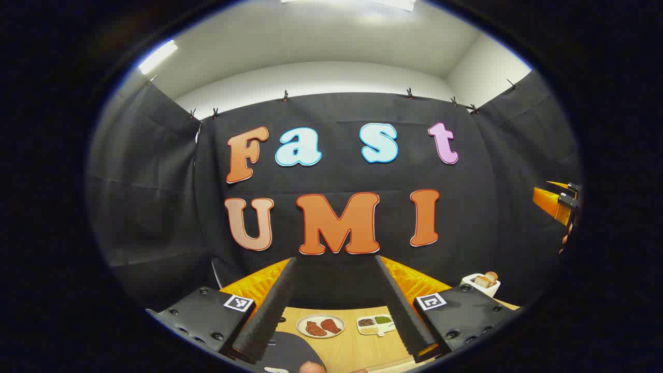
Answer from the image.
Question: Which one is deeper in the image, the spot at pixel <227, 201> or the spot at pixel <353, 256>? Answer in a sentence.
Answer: The spot at pixel <227, 201> sits farther back.

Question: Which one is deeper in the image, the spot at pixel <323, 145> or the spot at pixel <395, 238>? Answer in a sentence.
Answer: The spot at pixel <323, 145> sits farther back.

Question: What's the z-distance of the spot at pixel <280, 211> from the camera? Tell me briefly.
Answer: 28.2 inches, roughly.

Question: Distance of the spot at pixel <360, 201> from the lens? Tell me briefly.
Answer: 26.6 inches, roughly.

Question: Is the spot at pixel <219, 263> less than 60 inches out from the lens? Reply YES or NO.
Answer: YES.

